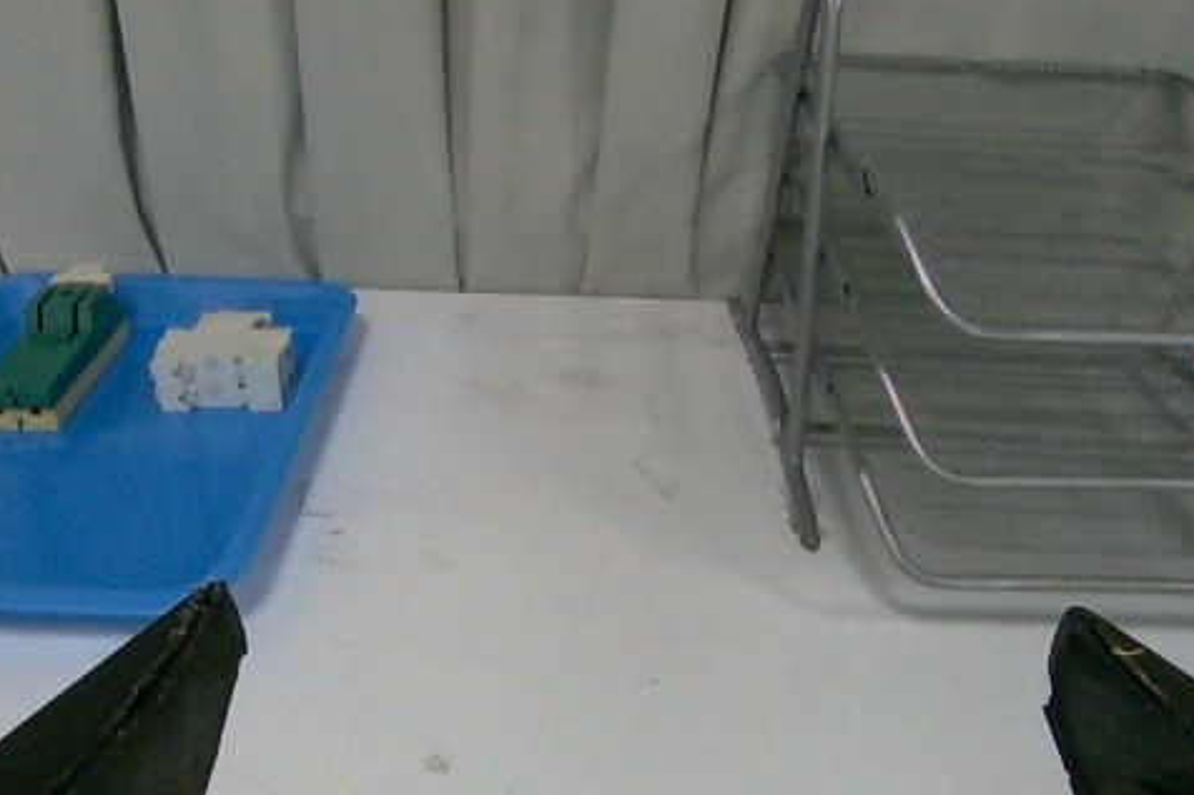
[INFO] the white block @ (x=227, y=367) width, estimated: 8.4 cm
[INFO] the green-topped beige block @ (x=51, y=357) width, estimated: 5.9 cm
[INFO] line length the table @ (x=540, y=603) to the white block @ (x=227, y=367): 24.9 cm
